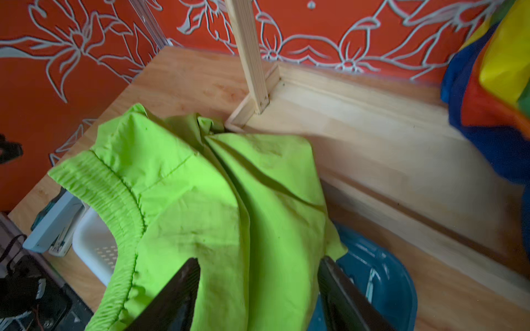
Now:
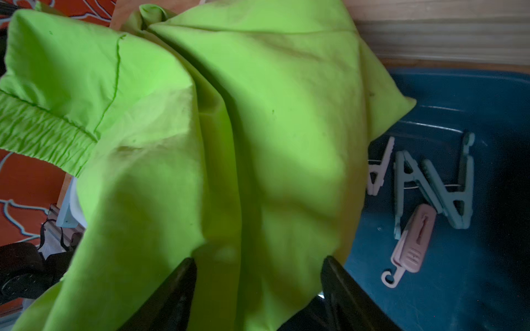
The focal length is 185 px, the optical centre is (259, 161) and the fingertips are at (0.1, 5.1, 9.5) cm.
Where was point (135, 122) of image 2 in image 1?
[191, 213]
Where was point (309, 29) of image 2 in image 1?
[304, 198]
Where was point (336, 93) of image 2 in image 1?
[313, 246]
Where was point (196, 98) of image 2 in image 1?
[239, 217]
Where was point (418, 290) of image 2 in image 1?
out of view
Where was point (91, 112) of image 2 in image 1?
[141, 179]
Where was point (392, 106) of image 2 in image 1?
[336, 252]
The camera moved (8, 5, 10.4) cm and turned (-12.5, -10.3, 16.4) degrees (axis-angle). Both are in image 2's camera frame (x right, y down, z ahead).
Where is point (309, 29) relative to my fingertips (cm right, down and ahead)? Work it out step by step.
Match in image 1: (304, 198)
Lens distortion: small, but non-square pixels can throw off triangulation
Depth by eye ≈ 13.1 cm
Right of the camera ≈ 3.5 cm
Down from the camera ≈ -8.7 cm
From the fingertips = (right, down, depth) - fingertips = (3.5, -8.7, 13.1) - (0.1, 5.1, 9.5) = (3.4, -13.8, 3.6) cm
Would the fingertips close on that exact spot? no
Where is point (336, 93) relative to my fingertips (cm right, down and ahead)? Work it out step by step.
Match in image 1: (313, 246)
Lens distortion: small, but non-square pixels can throw off triangulation
Depth by eye ≈ 11.5 cm
Right of the camera ≈ 4.8 cm
Down from the camera ≈ -4.0 cm
From the fingertips = (right, down, depth) - fingertips = (4.8, -4.0, 11.5) - (0.1, 5.1, 9.5) = (4.7, -9.1, 2.0) cm
Would the fingertips close on that exact spot? no
